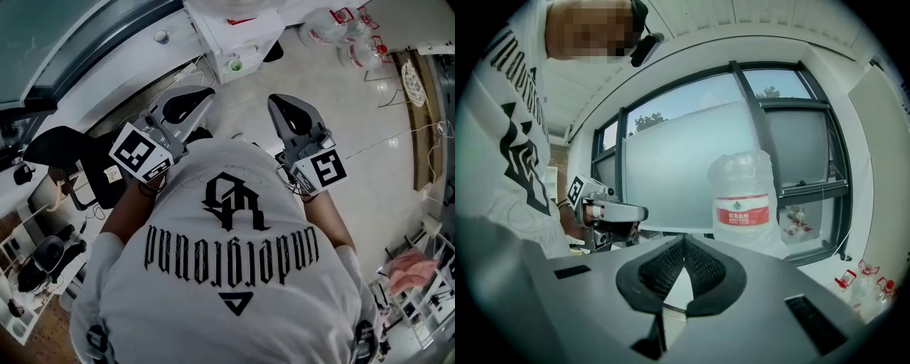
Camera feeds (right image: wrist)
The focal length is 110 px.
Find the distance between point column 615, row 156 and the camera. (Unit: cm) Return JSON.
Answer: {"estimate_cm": 137.3}
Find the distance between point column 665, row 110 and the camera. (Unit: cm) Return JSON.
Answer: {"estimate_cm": 120.1}
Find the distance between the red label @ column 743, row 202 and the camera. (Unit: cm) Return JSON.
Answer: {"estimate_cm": 32.4}
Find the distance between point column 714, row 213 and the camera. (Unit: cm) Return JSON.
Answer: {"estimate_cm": 45.2}
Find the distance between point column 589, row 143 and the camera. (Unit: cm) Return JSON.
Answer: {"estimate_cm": 168.6}
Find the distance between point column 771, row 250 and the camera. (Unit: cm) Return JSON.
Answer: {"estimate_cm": 28.0}
